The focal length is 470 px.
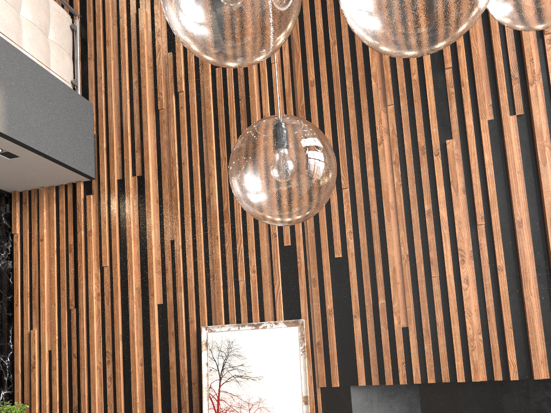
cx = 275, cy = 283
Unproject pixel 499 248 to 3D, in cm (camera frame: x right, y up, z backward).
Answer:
(136, 21, -286)

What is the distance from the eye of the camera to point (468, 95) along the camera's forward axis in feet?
9.77

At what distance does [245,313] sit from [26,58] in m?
2.17

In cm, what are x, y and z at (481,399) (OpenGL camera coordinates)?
(142, -80, -324)

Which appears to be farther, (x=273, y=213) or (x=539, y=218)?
(x=539, y=218)

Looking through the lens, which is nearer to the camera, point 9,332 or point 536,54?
point 536,54

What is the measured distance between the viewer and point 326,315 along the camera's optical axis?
122 inches

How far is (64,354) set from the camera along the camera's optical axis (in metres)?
3.55

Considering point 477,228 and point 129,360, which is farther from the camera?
point 129,360

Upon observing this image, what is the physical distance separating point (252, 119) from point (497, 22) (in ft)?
5.49

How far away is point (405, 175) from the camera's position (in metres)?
3.06

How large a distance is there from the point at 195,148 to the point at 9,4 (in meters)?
1.44

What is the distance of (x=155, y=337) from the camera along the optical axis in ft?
11.0

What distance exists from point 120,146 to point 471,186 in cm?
254

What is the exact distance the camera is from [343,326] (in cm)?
307

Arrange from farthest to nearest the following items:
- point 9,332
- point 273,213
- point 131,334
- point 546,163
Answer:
point 9,332
point 131,334
point 546,163
point 273,213

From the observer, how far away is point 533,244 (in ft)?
9.31

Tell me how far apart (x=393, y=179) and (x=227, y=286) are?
51.9 inches

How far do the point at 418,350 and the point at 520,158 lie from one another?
1.33m

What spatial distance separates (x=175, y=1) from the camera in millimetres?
722

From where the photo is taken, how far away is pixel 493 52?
298cm

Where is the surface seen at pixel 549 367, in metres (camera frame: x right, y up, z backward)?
(1.61, -0.49, -2.76)

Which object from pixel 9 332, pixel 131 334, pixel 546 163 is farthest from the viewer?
pixel 9 332
